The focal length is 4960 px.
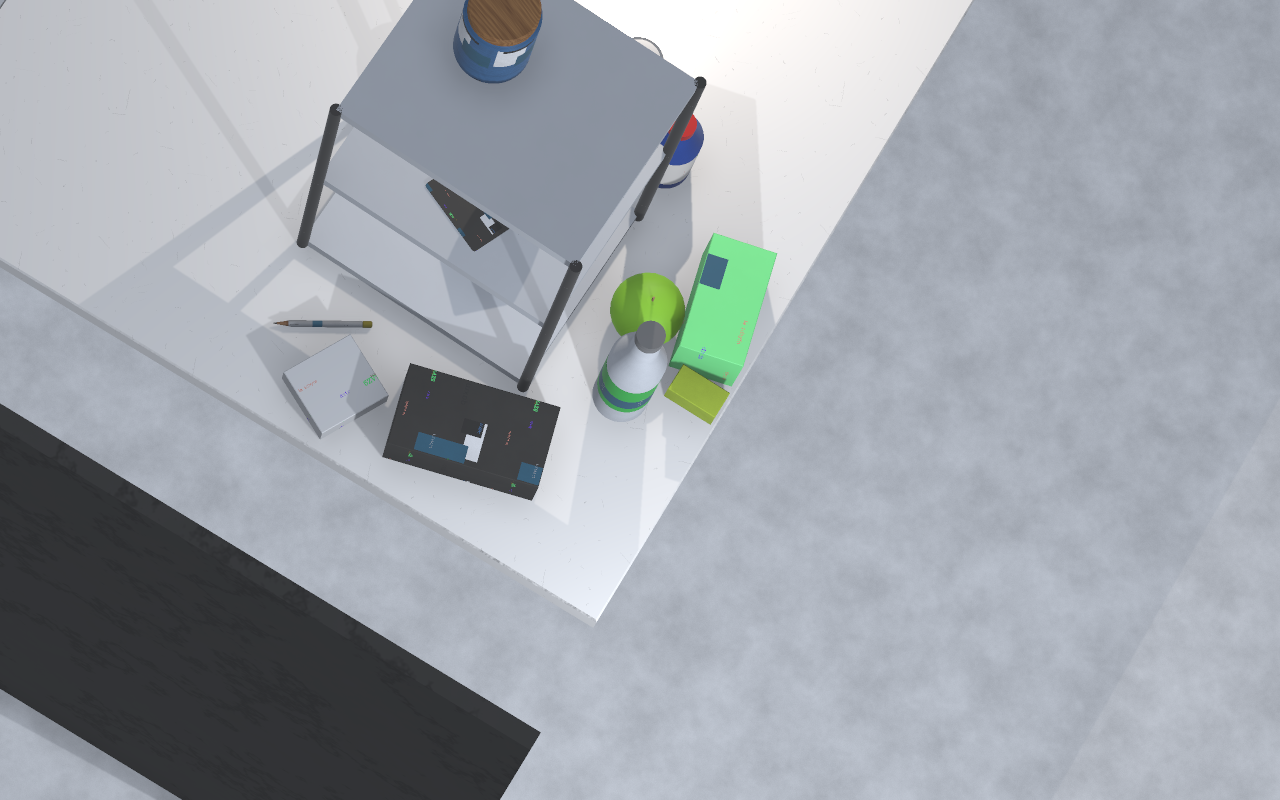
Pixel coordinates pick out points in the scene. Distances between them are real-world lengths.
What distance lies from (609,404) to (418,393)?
202mm

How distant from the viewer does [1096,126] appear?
20.374ft

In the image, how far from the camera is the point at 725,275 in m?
5.202

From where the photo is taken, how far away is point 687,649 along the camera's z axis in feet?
19.556

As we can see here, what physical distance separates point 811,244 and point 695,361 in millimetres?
204

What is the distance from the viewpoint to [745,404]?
6051 millimetres

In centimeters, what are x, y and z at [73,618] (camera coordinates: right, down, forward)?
(-60.3, 23.3, 528.4)

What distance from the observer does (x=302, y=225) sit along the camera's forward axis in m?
5.162

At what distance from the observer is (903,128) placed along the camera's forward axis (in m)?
6.174

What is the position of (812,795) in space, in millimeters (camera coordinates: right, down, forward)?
(206, 473, 5935)

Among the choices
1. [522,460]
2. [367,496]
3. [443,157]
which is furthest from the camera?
[367,496]

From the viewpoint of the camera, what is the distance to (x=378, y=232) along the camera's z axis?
5.230 m

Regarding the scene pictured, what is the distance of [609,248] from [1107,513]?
1061mm

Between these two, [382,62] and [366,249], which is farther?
[366,249]

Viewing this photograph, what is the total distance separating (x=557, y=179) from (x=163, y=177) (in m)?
0.587

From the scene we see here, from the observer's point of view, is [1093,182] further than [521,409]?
Yes

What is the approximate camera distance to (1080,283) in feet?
20.186
